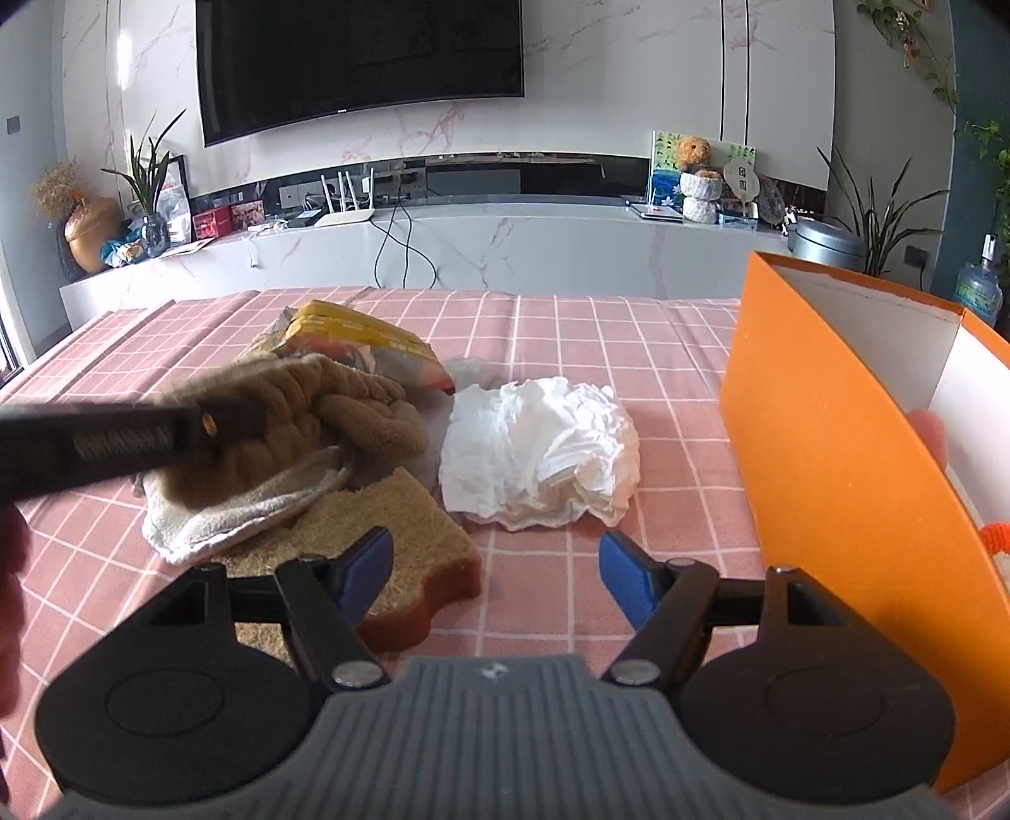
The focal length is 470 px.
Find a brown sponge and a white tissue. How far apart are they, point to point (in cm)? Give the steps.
Brown sponge: pixel (436, 562), depth: about 18.7 cm
White tissue: pixel (541, 451), depth: about 24.2 cm
Offset across the image: about 6.4 cm
Depth offset = 24.2 - 18.7 = 5.5 cm
Distance = sqrt(offset across the image^2 + depth offset^2) = sqrt(6.4^2 + 5.5^2) = 8.4 cm
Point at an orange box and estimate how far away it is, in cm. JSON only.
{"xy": [832, 354], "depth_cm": 15.5}
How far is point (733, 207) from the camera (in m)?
1.341
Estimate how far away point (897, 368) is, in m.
0.261
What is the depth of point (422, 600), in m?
0.178
